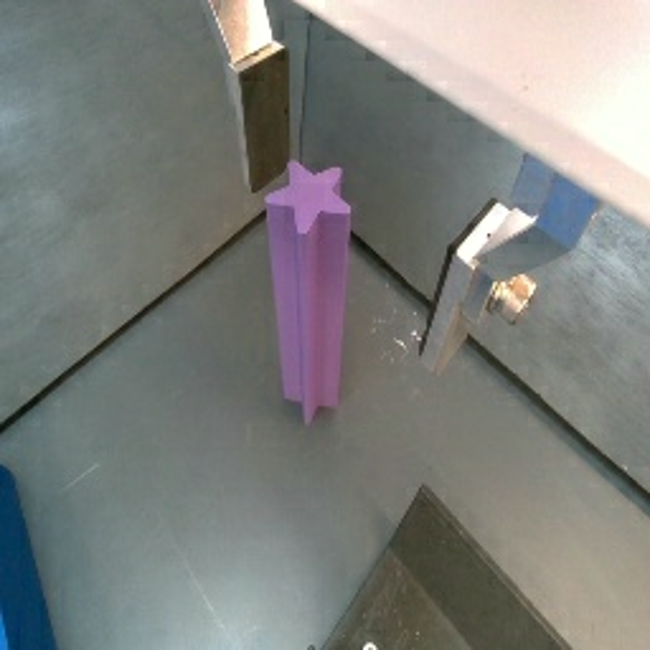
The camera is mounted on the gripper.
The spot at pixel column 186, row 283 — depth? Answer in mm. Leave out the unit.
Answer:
374
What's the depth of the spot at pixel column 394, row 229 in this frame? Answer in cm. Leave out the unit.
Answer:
37.2
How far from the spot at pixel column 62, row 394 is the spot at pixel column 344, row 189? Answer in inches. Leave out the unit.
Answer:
11.4
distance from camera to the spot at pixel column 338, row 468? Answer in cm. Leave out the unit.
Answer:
29.2
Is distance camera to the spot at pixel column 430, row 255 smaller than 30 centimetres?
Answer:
no
